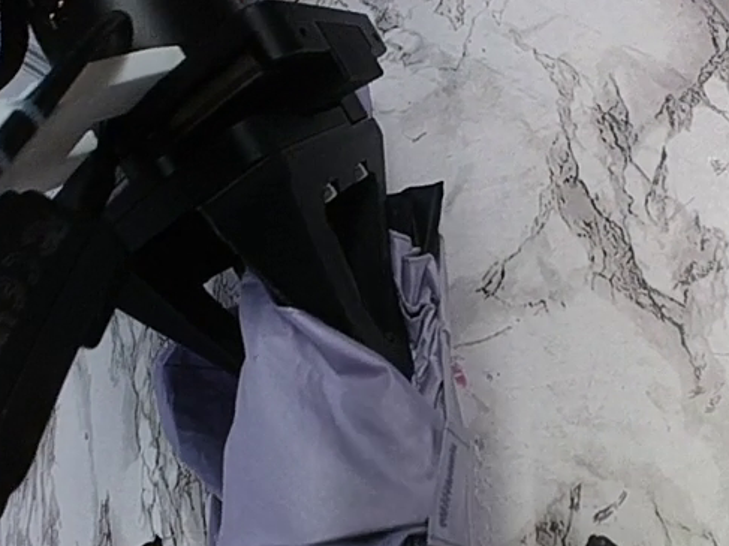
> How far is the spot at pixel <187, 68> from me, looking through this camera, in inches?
About 3.7 in.
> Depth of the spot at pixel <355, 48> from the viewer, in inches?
Roughly 4.6 in from the viewpoint.
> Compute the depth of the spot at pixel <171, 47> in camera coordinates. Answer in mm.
Maybe 97 mm.
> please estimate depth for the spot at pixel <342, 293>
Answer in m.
Depth: 0.116 m.
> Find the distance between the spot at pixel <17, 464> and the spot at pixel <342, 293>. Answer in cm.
roughly 7.8 cm
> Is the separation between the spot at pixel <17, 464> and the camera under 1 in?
Nope
